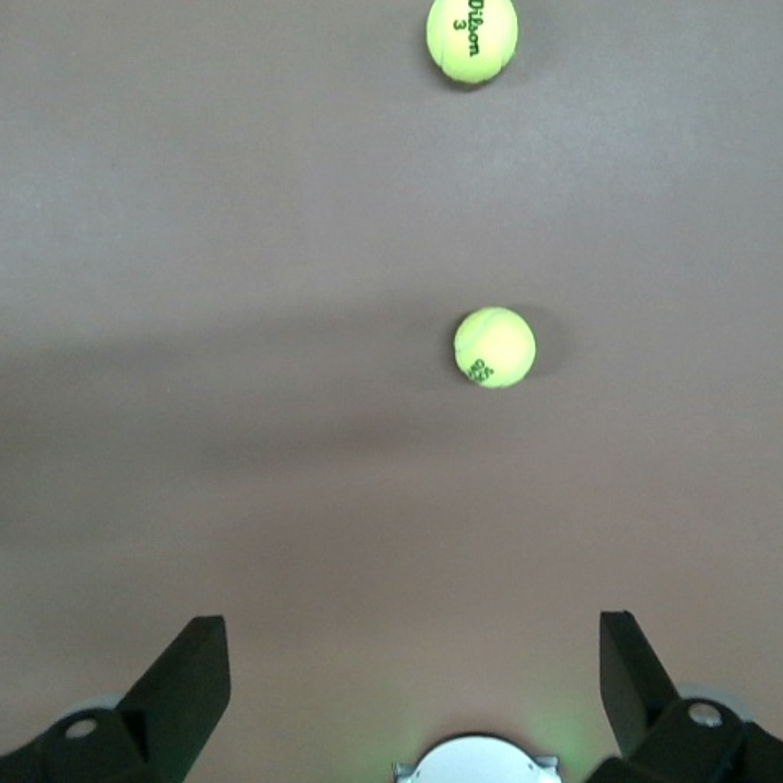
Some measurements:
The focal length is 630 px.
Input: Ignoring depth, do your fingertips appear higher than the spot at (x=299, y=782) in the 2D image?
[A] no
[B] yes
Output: B
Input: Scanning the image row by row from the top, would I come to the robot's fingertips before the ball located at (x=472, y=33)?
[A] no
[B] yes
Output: A
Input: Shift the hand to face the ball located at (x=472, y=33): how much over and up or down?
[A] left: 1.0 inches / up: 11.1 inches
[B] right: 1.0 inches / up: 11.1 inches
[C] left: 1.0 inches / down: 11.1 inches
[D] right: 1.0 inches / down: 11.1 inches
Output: B
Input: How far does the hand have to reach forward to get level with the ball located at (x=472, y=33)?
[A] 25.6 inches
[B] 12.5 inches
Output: B
